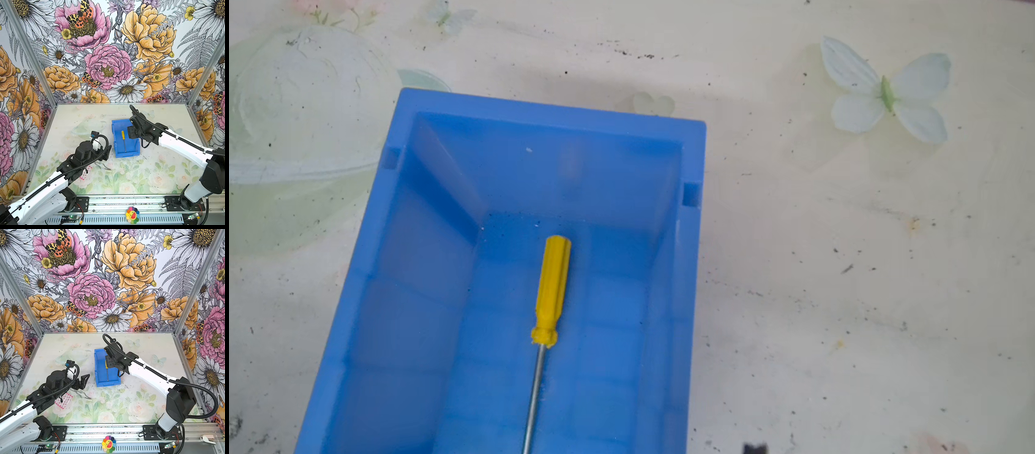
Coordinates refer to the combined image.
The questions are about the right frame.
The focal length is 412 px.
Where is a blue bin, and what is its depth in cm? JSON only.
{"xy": [409, 281], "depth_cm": 21.3}
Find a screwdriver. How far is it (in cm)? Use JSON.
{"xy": [552, 286], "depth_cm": 27.2}
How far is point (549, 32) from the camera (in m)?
0.35
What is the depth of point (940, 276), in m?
0.28
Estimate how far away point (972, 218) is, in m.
0.30
